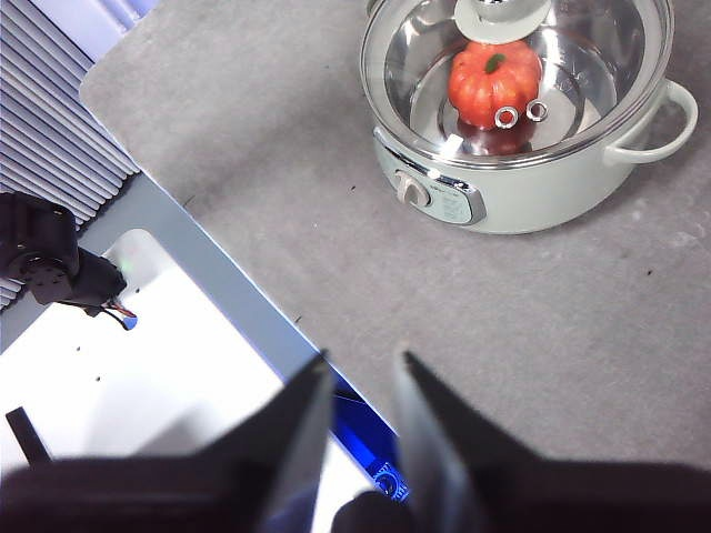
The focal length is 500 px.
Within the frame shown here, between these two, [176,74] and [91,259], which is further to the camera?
[176,74]

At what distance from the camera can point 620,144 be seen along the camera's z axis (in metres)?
0.364

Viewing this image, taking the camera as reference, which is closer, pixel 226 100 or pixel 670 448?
pixel 670 448

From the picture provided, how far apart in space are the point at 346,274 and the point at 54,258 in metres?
0.274

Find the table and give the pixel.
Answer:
(557, 332)

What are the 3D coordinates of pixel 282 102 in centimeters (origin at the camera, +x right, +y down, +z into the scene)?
(-10.2, -20.3, 62.7)

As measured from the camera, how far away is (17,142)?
1331mm

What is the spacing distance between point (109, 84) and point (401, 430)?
2.606 feet

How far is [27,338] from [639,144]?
0.686 meters

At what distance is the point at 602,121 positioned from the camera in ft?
1.183

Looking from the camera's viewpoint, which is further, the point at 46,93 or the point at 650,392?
the point at 46,93

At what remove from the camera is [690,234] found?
0.440 metres

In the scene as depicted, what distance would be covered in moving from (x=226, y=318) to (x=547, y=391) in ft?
1.096

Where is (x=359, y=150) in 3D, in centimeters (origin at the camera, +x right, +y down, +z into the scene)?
(-0.6, -13.0, 57.0)

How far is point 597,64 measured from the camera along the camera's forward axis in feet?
1.542

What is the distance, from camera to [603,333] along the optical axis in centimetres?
43.1

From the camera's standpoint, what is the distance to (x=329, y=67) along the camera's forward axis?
0.627 metres

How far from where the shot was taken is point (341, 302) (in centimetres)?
50.8
